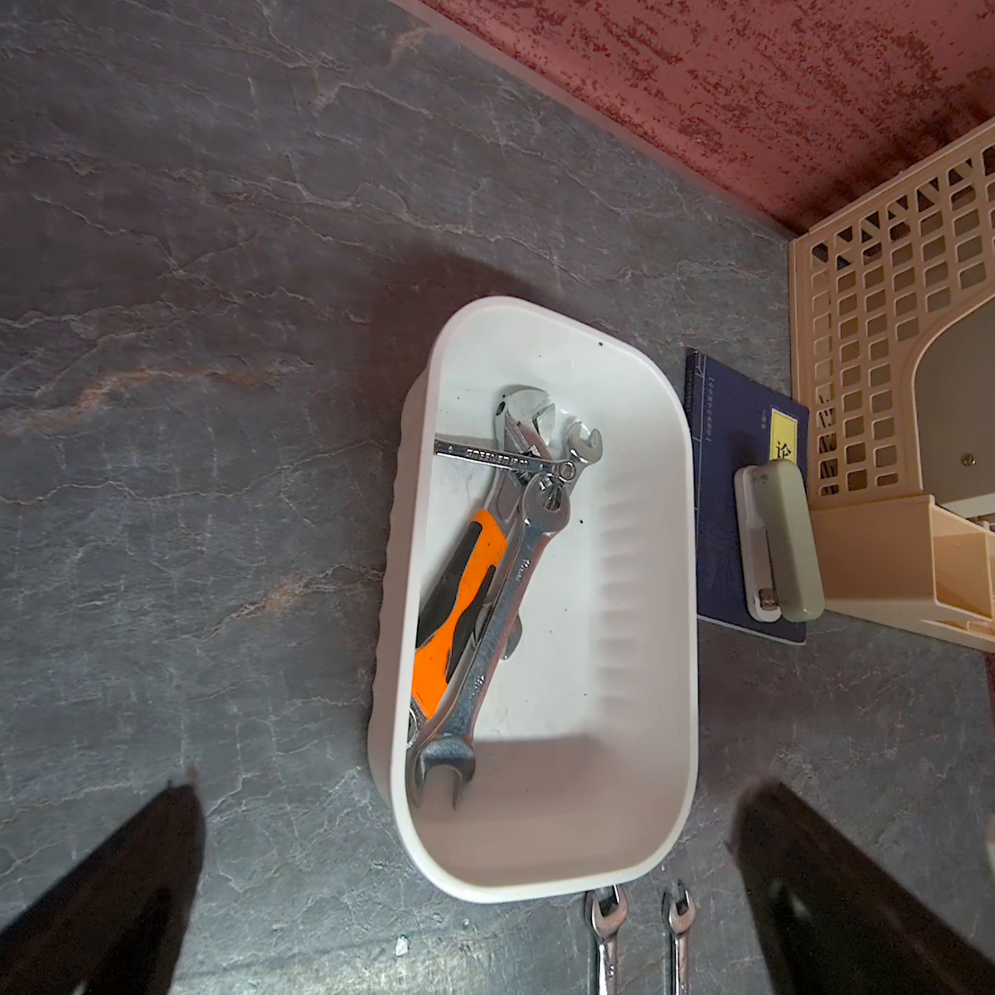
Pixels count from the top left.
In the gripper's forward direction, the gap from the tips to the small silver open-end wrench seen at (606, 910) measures 12.0 cm.
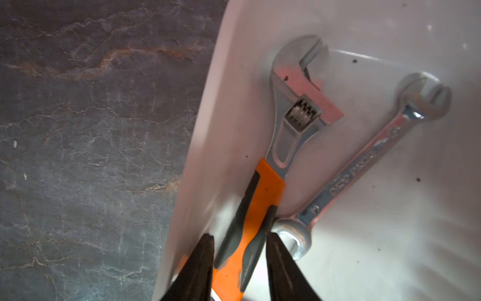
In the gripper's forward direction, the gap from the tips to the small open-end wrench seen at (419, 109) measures 4.5 cm.
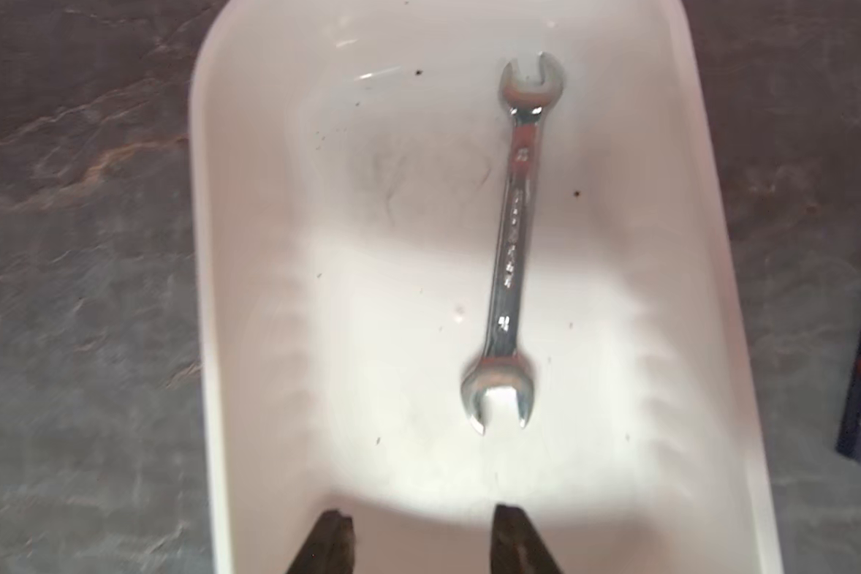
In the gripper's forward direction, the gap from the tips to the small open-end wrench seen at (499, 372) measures 10.3 cm.
